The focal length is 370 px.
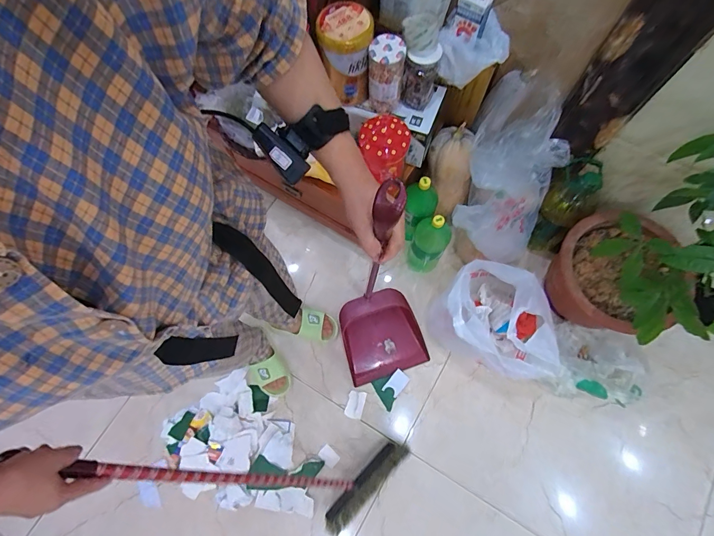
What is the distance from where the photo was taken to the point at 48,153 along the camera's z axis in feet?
0.55

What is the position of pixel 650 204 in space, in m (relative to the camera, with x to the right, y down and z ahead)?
(0.835, -0.180, 1.057)

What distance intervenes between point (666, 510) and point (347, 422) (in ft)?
2.99

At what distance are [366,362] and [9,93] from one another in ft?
3.57

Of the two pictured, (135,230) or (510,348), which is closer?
(135,230)

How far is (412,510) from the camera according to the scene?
1.05 metres

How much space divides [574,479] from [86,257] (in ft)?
4.25

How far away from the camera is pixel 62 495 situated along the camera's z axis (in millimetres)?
408

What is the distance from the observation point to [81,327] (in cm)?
23.0

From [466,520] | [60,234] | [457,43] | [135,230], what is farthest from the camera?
[466,520]

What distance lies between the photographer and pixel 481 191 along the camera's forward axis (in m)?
1.14

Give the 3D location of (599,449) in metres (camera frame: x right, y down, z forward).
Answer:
(0.694, 0.517, 1.062)

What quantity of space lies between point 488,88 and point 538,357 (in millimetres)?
703

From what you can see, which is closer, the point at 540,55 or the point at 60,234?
the point at 60,234

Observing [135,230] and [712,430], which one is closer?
[135,230]

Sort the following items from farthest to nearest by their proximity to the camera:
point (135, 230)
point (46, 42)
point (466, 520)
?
point (466, 520), point (135, 230), point (46, 42)

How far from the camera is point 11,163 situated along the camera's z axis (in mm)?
168

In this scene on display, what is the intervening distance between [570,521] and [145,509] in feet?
3.91

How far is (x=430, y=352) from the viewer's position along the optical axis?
116.2 cm

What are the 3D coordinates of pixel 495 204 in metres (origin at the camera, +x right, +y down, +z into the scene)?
(0.371, -0.169, 0.993)

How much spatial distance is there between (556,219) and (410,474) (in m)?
0.86

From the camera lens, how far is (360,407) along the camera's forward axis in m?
1.14

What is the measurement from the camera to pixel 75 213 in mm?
190
